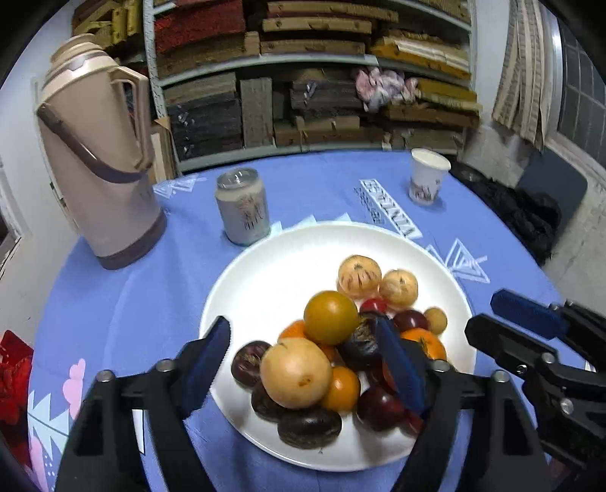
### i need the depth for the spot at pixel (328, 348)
About 164 millimeters from the camera.

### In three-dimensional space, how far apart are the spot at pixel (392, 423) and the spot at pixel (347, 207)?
310 millimeters or so.

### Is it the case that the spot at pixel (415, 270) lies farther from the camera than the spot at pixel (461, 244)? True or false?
False.

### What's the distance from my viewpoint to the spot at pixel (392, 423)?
Estimated at 126 millimeters.

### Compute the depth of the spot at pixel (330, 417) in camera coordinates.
Roughly 125 millimeters from the viewpoint.

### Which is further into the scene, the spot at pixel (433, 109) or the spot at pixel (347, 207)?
It would be the spot at pixel (433, 109).

